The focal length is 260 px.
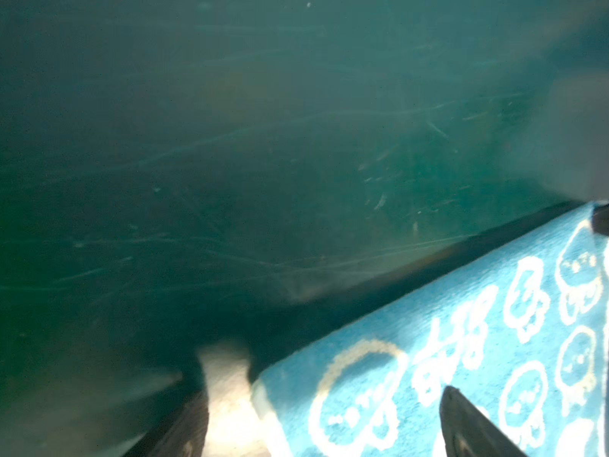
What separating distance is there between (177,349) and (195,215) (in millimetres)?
47

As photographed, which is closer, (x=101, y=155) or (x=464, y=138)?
(x=101, y=155)

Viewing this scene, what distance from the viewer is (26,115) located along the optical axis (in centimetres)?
8.0

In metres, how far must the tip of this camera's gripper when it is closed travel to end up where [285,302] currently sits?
0.033

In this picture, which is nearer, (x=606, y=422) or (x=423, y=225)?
(x=423, y=225)

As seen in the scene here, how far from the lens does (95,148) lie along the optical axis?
0.280 ft

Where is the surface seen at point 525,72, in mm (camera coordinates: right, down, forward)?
(124, -81, 136)

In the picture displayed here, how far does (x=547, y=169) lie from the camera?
0.150 m

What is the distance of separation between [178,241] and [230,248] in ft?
0.057

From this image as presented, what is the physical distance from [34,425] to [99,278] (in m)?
0.049

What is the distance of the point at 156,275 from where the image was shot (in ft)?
0.307

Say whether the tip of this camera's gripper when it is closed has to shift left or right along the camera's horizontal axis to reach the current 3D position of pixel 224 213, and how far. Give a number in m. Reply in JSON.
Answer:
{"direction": "left", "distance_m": 0.036}

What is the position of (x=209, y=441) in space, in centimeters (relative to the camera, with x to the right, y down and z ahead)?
(-3.8, 8.1, 10.5)

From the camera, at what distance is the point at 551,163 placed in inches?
5.93

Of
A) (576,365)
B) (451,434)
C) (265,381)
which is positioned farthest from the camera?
(576,365)

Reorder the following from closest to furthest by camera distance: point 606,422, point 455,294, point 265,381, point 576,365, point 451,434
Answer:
1. point 451,434
2. point 265,381
3. point 455,294
4. point 576,365
5. point 606,422

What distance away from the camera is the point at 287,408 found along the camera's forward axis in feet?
0.344

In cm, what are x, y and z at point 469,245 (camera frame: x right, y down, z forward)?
(9.4, 0.9, 13.7)

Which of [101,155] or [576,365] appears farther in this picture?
[576,365]

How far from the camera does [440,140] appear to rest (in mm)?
123

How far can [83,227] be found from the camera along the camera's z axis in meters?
0.087

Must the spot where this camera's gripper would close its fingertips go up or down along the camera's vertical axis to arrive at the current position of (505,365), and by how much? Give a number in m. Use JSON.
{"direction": "down", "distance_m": 0.025}

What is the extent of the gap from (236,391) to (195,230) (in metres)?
0.064

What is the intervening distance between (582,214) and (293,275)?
20.1cm

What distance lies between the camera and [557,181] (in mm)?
154

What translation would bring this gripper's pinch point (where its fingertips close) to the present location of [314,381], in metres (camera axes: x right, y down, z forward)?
(-0.002, 0.007, 0.015)
